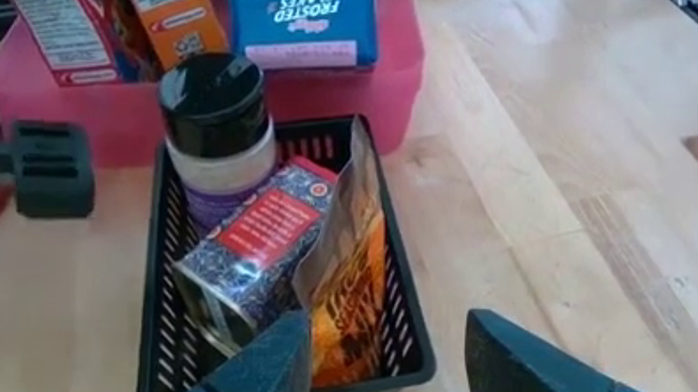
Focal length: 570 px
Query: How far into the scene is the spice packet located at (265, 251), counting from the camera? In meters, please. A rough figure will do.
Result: 0.23 meters
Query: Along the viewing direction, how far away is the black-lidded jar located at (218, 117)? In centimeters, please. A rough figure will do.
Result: 23 centimeters
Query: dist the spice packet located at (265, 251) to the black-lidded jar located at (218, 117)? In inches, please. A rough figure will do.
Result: 2 inches
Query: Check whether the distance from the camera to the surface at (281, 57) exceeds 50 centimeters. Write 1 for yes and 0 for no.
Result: 0
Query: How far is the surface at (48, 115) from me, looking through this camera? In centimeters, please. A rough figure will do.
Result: 33 centimeters
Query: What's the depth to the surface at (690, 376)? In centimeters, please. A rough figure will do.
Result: 26 centimeters
